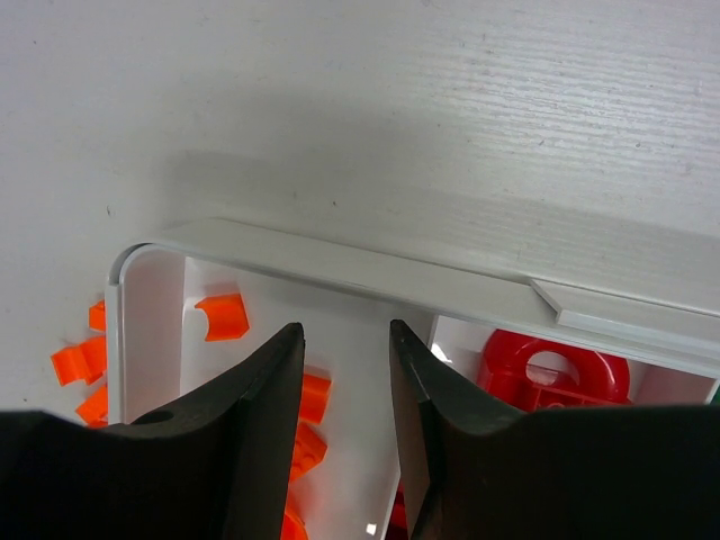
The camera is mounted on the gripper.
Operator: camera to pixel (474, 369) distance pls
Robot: 17 centimetres
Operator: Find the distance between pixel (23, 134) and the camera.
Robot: 18 centimetres
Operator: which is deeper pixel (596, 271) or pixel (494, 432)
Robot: pixel (596, 271)
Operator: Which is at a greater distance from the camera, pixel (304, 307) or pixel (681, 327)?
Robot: pixel (304, 307)
